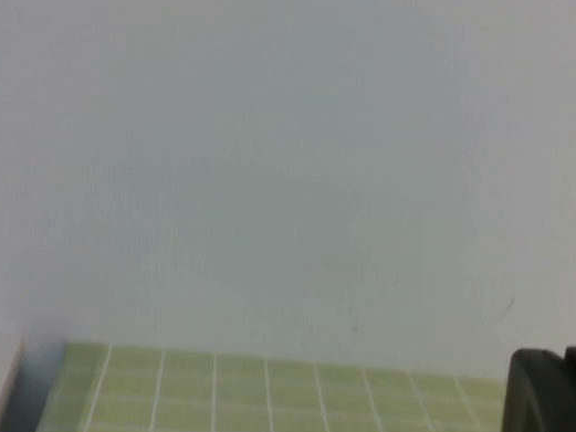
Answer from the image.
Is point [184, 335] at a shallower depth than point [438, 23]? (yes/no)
no
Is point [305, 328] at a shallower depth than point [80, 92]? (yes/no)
no
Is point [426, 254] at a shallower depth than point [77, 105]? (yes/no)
no
